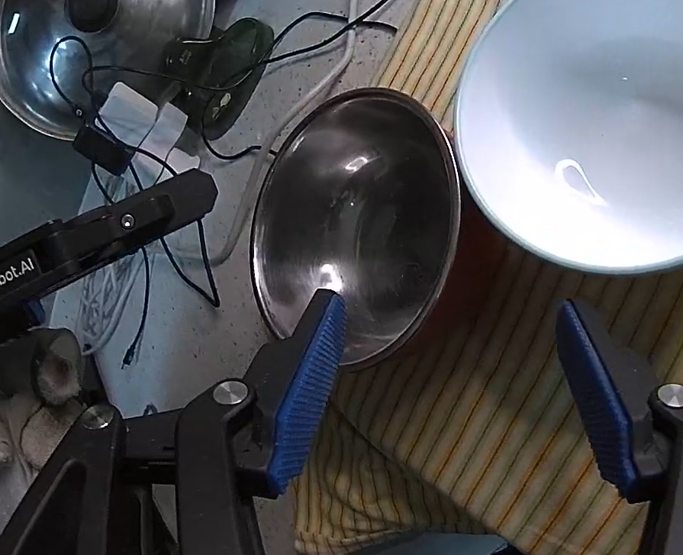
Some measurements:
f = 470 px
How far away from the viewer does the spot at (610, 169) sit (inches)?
5.8 in.

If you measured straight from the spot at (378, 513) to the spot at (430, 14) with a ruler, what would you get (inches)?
11.4 in.

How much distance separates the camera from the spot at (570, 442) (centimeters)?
15.6 cm.

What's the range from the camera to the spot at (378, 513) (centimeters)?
24.9 cm.

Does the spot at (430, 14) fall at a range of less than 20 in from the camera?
Yes.

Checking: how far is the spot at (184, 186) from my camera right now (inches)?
7.0 in.

